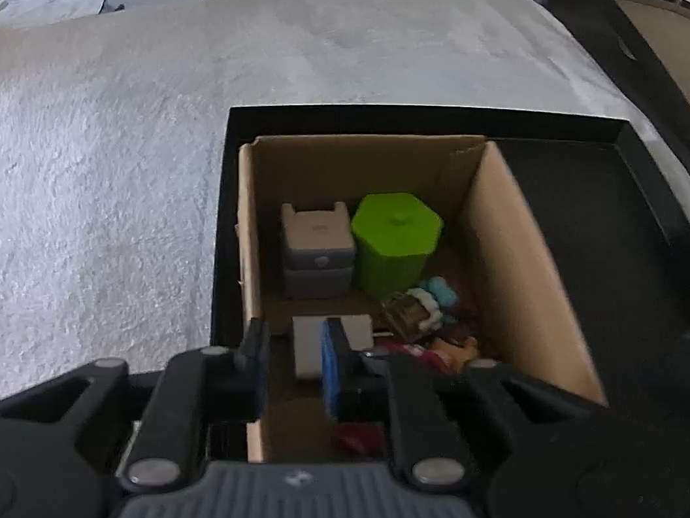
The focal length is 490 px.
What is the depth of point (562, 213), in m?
0.362
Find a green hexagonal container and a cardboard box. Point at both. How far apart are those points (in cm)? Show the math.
Green hexagonal container: at (395, 229), depth: about 27.2 cm
Cardboard box: at (493, 247), depth: about 26.3 cm
Offset across the image: about 5.8 cm
Depth offset = 27.2 - 26.3 = 0.9 cm
Total distance = sqrt(offset across the image^2 + depth offset^2) = sqrt(5.8^2 + 0.9^2) = 5.9 cm
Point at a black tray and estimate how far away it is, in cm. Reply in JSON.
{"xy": [638, 280], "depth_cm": 32.0}
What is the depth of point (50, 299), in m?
0.291
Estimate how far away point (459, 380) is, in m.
0.088
